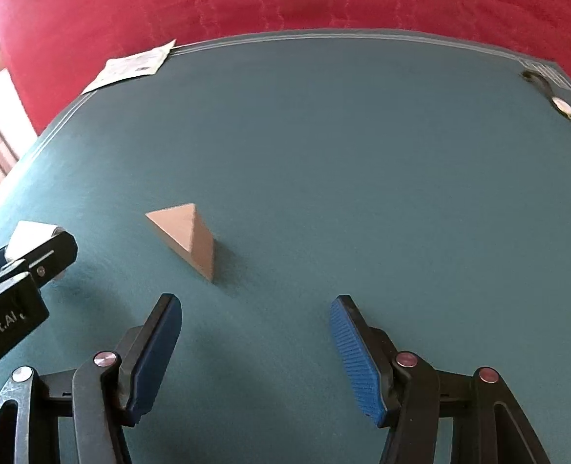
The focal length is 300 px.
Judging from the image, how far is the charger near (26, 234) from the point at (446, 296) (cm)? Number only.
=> 22.7
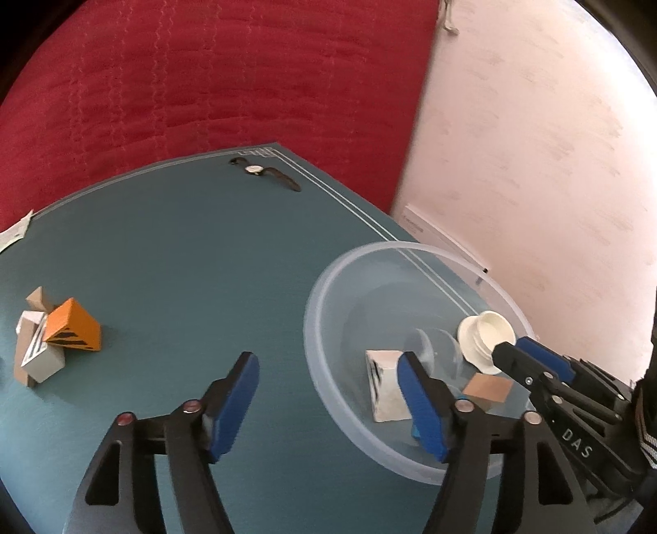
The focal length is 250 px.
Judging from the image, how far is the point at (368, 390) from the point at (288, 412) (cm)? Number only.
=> 5.9
